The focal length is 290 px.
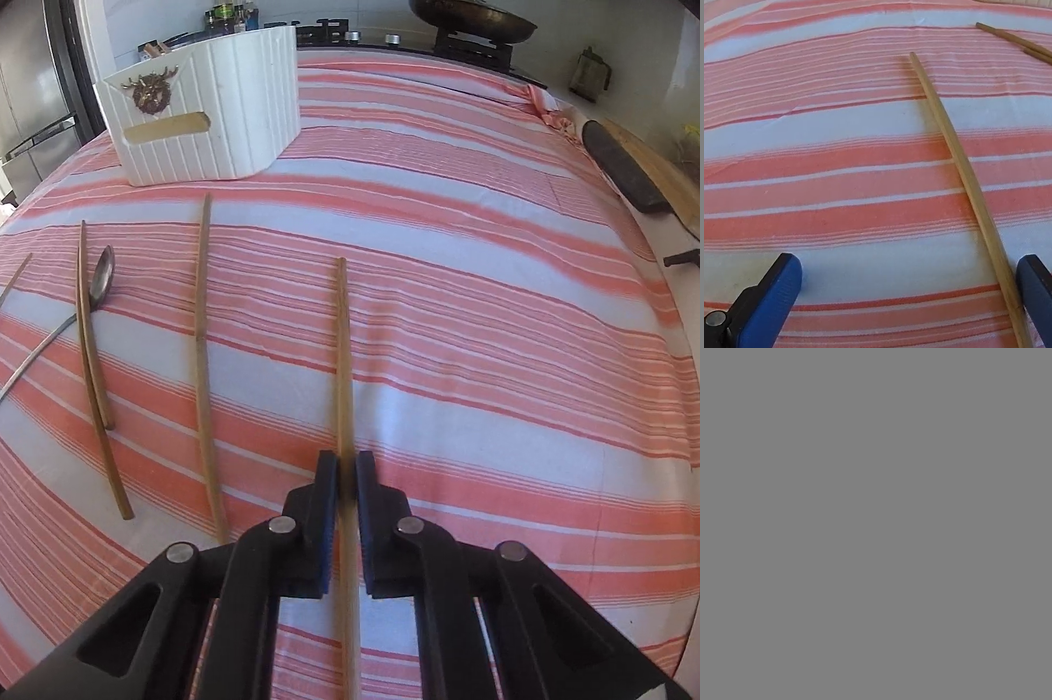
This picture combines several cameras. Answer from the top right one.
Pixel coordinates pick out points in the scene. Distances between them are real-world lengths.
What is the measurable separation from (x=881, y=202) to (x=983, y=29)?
16.5cm

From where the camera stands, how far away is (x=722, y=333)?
6.5 centimetres

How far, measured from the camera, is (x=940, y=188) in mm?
130

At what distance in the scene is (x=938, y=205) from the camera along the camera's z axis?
126 mm

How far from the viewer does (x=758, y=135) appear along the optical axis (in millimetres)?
158

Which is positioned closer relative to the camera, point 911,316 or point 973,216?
point 911,316

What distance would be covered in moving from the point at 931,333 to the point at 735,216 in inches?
4.09

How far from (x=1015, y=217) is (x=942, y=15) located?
0.588ft

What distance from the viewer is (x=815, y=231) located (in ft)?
0.407

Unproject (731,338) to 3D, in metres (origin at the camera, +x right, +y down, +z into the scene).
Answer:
(-0.042, 0.045, 0.065)

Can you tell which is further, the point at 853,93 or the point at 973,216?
the point at 853,93

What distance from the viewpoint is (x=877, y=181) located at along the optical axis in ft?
0.444

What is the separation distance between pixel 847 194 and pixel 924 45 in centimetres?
12.5

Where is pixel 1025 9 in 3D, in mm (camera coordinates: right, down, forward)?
(137, -161, 222)

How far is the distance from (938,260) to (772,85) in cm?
15.0

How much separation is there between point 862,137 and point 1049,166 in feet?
0.325

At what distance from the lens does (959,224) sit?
0.120 metres

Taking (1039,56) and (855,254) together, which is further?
(1039,56)

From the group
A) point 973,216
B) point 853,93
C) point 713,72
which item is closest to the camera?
point 973,216

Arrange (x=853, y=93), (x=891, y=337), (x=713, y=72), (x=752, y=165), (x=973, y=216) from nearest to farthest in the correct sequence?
1. (x=891, y=337)
2. (x=973, y=216)
3. (x=752, y=165)
4. (x=853, y=93)
5. (x=713, y=72)

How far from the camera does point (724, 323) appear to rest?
69mm

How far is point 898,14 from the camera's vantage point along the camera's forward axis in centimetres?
21.7

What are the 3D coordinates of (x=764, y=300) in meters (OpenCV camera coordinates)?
(-0.037, 0.040, 0.082)
